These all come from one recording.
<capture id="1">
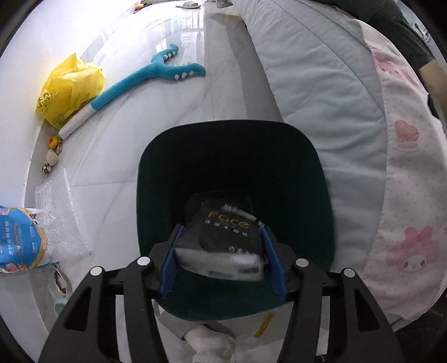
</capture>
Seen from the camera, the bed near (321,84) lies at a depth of 8 inches.
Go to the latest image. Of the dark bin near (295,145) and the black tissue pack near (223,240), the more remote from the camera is the dark bin.
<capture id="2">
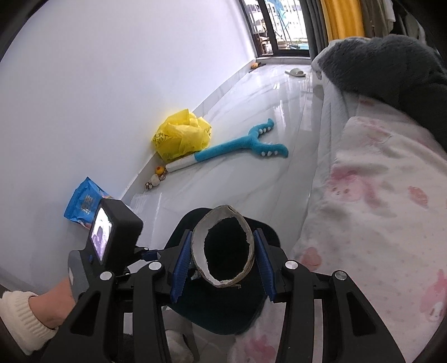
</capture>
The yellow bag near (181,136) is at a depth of 33 inches.
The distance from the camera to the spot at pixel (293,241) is 21 inches.
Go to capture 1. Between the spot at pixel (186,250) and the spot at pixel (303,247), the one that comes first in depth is the spot at pixel (186,250).
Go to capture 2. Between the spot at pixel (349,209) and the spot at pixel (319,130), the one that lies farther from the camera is the spot at pixel (319,130).
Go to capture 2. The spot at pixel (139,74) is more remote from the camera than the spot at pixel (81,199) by 5 inches.
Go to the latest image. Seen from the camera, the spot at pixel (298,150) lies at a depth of 29 inches.
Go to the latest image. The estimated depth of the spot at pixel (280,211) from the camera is 24 inches.
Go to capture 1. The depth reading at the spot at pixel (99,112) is 19 inches.
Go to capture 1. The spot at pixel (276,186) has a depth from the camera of 12 inches.
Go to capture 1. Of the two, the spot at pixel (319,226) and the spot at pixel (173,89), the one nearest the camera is the spot at pixel (319,226).
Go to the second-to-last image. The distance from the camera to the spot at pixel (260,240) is 4 inches.
